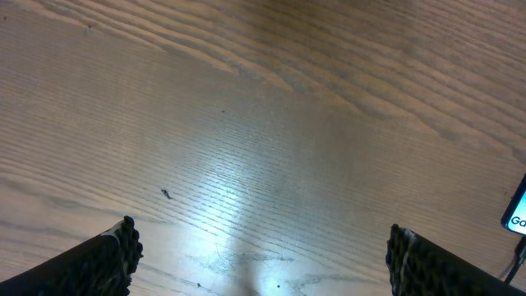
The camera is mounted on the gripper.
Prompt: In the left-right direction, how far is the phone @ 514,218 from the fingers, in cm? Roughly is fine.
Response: 27 centimetres to the right, roughly.

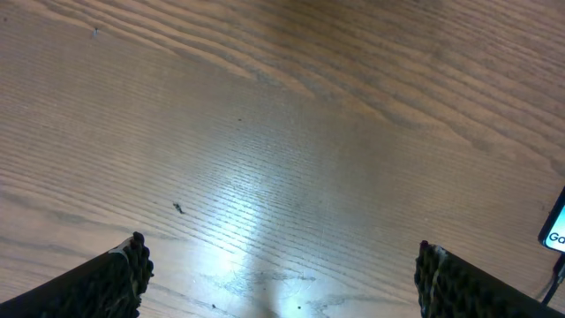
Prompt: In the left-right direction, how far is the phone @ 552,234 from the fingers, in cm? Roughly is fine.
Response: 27 centimetres to the right, roughly.

